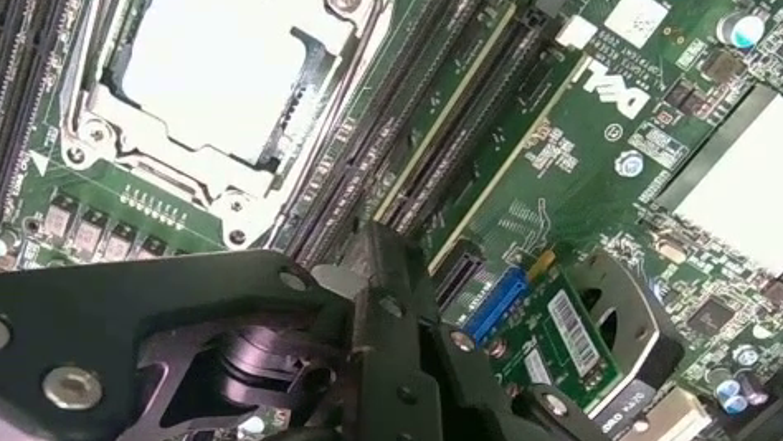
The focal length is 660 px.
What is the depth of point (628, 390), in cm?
15.5
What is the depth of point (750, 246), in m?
0.200
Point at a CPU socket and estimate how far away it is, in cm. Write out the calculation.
Pixel: (232, 37)
Edge pixels: (78, 31), (346, 103)
Apparent span = sqrt((346 - 78)^2 + (103 - 31)^2) = 278 px
Actual span ≈ 7.8 cm
Distance = focal length * actual span / apparent span = 660 * 7.8 / 278 = 18.5 cm
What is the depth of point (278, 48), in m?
0.179
